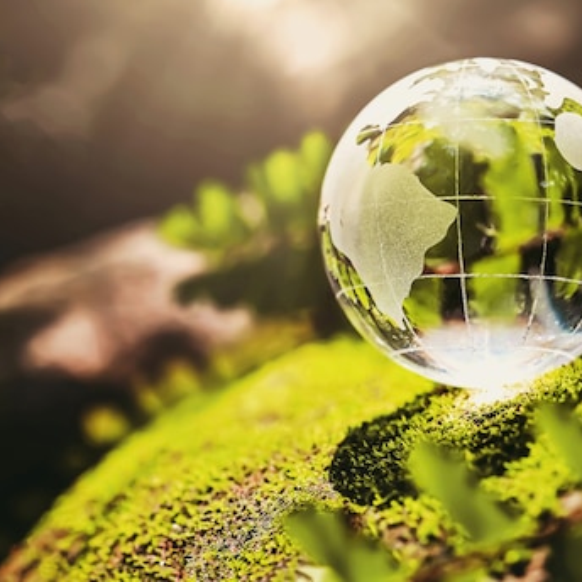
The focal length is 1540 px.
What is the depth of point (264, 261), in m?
0.327
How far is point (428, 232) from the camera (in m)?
0.242
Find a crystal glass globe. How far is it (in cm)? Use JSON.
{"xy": [483, 222], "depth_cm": 24.4}
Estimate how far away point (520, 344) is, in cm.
24.3
